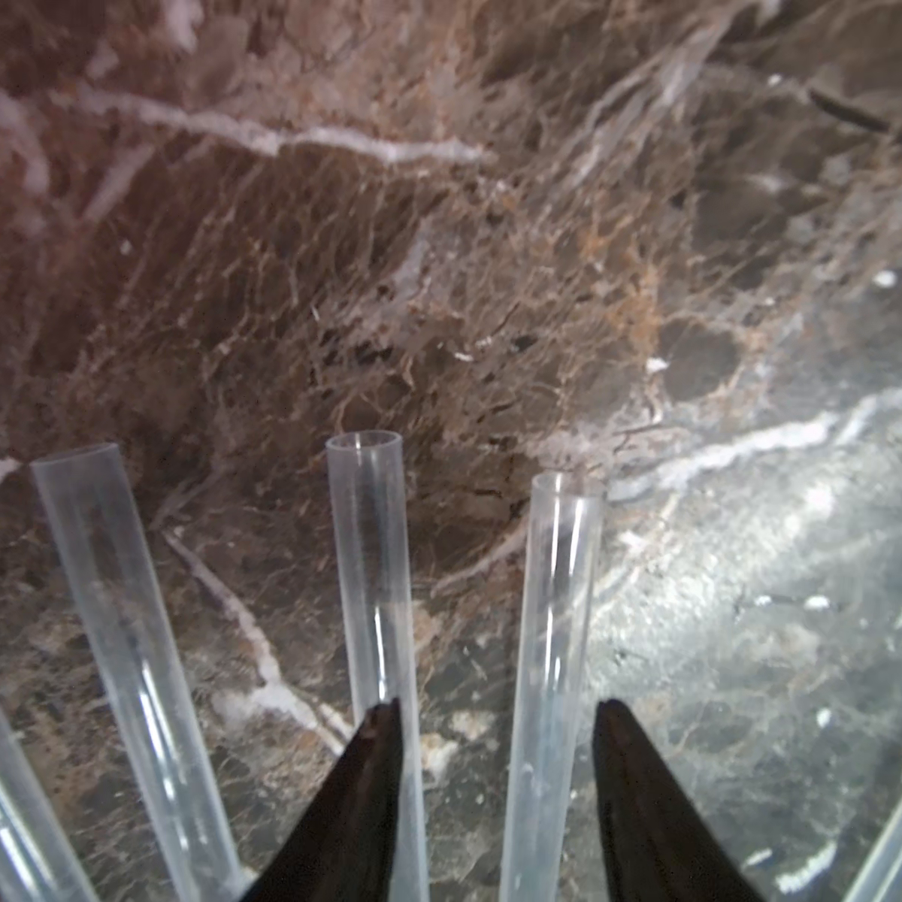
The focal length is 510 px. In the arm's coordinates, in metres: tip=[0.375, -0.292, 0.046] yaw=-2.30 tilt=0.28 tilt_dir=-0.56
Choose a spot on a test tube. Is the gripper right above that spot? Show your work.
Test tube: at (565, 512)
Where the gripper would land: (497, 639)
Offset right in the picture ≈ 0.016 m
Offset up in the picture ≈ 0.030 m
Picture right, in the arm's axes = (cos(yaw), sin(yaw)) = (cos(-2.30), sin(-2.30)) = (-0.666, -0.746)
Picture up, in the arm's axes = (-sin(yaw), cos(yaw)) = (0.746, -0.666)
Move = offset right × picture right + offset up × picture up = 0.016 × (-0.666, -0.746) + 0.030 × (0.746, -0.666) = (0.012, -0.032) m
Target = tip + move = (0.375, -0.292) + (0.012, -0.032) = (0.387, -0.324) m
Length of the move = √(0.012² + (-0.032)²) = 0.034 m
Lined up (within 0.02 m)? 0.034 ≥ 0.02, so no
